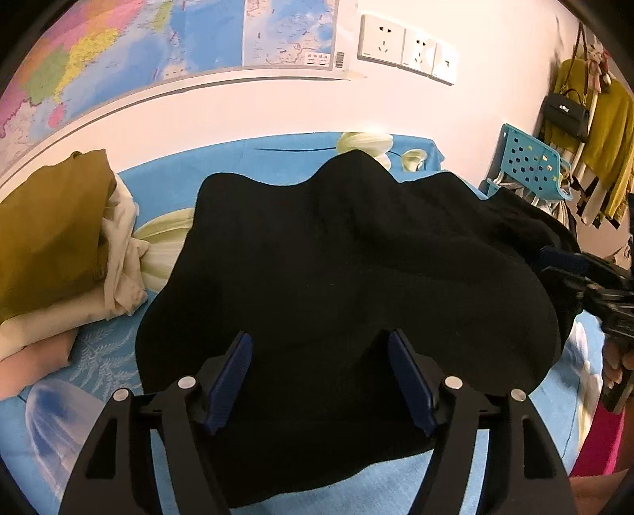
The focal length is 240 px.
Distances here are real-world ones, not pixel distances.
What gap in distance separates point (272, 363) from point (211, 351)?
0.033 m

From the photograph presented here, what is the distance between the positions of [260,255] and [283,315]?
0.148ft

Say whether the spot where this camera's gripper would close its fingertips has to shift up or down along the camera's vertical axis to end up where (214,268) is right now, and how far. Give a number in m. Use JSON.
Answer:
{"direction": "up", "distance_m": 0.038}

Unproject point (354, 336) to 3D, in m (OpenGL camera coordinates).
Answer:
(0.019, -0.032, -0.122)

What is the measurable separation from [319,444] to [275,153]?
1.155ft

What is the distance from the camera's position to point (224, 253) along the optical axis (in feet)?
0.485

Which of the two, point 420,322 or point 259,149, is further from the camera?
point 259,149

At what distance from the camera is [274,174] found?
335mm

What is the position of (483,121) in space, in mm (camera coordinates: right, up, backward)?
(456, 419, -456)

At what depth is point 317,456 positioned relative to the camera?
85 mm

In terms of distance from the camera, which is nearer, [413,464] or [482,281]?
[413,464]

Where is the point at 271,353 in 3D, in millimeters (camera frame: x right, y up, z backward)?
(-23, -40, -117)

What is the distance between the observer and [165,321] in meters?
0.117

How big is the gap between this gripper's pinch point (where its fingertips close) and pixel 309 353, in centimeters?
1.5

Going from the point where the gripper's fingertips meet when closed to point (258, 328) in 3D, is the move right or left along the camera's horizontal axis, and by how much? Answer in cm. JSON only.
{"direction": "left", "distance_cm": 3.1}

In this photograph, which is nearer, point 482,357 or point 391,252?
point 482,357

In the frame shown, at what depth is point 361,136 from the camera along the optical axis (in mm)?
370

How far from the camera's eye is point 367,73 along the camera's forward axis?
11.50 inches

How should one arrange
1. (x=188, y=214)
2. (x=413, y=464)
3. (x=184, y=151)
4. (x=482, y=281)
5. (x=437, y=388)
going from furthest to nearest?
(x=184, y=151) > (x=188, y=214) > (x=482, y=281) > (x=413, y=464) > (x=437, y=388)

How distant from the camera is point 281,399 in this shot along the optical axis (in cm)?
10.1

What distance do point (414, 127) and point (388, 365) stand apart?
48.4cm

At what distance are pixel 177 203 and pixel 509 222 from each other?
0.416m

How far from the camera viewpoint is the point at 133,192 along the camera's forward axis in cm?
25.5

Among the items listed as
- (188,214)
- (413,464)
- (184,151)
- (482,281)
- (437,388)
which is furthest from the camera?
(184,151)

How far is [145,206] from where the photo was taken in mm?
271

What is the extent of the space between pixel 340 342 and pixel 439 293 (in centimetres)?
6.9

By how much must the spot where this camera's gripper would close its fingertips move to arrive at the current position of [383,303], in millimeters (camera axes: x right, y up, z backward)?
(38, 18, -4)
